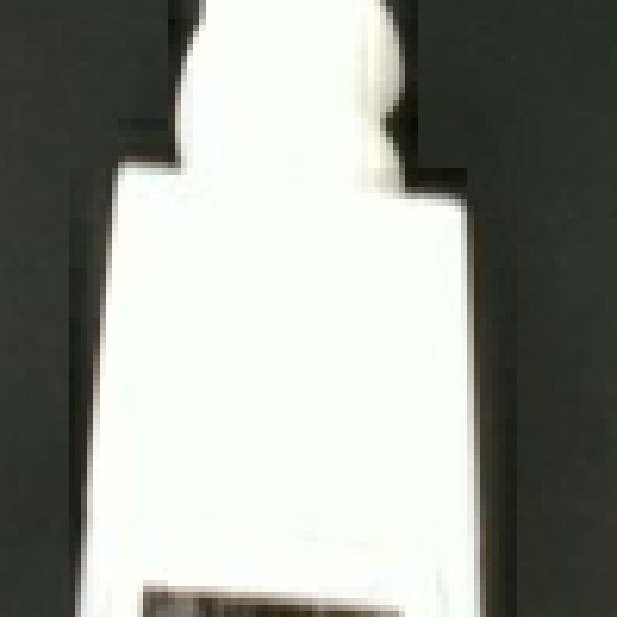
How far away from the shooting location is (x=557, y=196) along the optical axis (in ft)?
0.404

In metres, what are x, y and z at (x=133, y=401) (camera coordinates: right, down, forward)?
(-0.014, 0.004, 0.076)

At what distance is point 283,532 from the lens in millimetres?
73

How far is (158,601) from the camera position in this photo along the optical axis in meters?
0.071

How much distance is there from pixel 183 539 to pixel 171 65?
0.060m

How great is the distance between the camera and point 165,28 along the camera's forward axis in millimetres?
127

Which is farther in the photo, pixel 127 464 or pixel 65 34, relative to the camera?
pixel 65 34

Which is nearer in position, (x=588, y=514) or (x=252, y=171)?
(x=252, y=171)

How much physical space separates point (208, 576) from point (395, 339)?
1.9 centimetres

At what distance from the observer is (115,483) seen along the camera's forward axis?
74 millimetres

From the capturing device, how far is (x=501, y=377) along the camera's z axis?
0.377ft

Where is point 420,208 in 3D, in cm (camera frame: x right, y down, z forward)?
(0.9, -0.5, 8.3)

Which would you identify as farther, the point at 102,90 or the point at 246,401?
the point at 102,90

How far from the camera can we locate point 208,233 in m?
0.081

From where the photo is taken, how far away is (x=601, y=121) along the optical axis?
0.127m

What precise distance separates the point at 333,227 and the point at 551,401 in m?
0.043

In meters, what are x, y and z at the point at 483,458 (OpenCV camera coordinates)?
(0.020, 0.009, 0.112)

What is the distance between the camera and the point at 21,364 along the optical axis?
0.364ft

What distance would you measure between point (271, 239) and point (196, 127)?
12 mm

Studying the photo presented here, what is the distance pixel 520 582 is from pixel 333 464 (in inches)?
1.57
